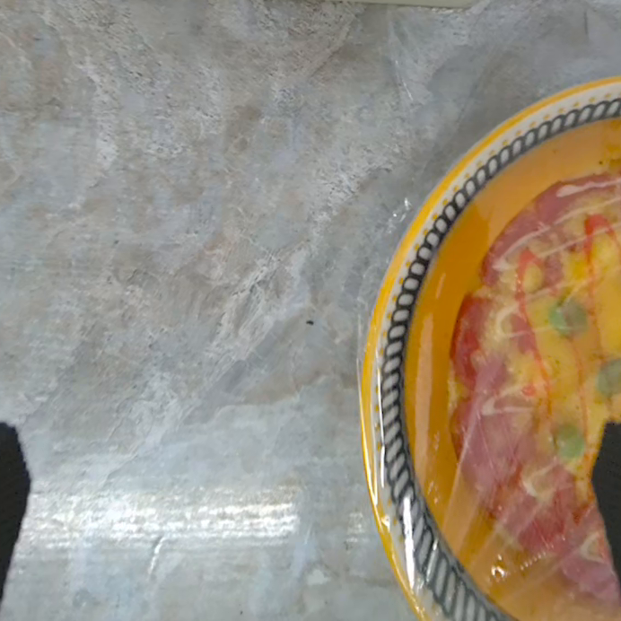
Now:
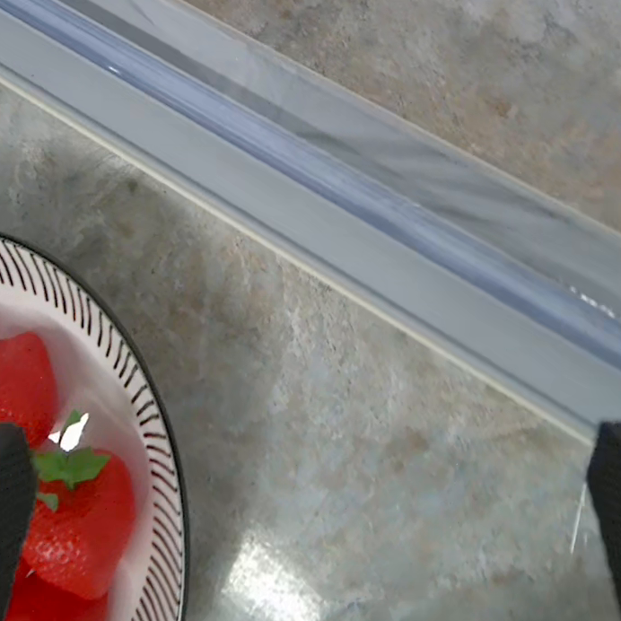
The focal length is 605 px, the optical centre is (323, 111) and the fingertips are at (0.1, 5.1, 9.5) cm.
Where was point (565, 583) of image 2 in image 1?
[413, 155]
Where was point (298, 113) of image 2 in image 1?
out of view
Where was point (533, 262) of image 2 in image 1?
out of view
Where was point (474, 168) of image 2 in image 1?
out of view
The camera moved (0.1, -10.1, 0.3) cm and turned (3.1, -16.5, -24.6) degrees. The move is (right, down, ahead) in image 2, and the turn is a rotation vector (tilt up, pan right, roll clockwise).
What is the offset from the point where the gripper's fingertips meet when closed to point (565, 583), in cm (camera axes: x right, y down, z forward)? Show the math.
Same point in image 1: (413, 155)
Lens distortion: small, but non-square pixels can throw off triangulation
Depth by eye ~ 21.5 cm
Right of the camera ~ 8.7 cm
Down from the camera ~ 15.7 cm
Offset = (right, down, depth) - fingertips = (8.7, 15.7, 21.5) - (0.1, 5.1, 9.5) = (8.6, 10.6, 12.0) cm
Between the fingers? no
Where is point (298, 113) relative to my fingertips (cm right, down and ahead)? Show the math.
Same point in image 1: out of view, so can't triangulate
Depth by eye ~ 19.0 cm
Right of the camera = (x - centre x) * depth / focal length = (298 - 323) * 19.0 / 605 = -0.8 cm
Down from the camera = (y - centre y) * depth / focal length = (113 - 111) * 19.0 / 605 = 0.1 cm
Offset = (right, down, depth) - fingertips = (-0.8, 0.1, 19.0) - (0.1, 5.1, 9.5) = (-0.9, -5.0, 9.5) cm
Between the fingers? no
